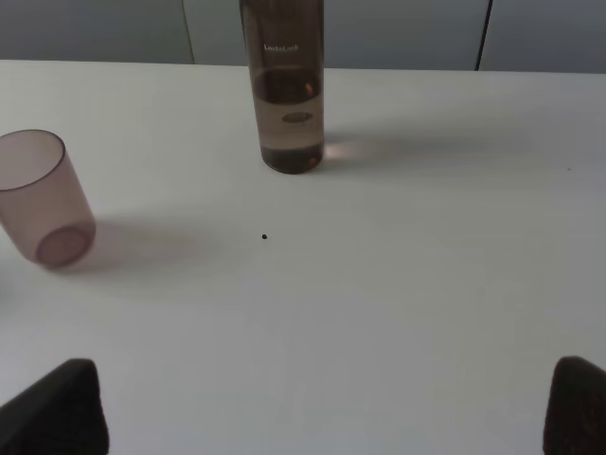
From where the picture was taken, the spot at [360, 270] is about 451 millimetres away.
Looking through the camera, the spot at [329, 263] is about 457 millimetres away.
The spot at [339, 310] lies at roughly 426 millimetres from the camera.
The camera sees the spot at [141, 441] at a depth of 365 millimetres.
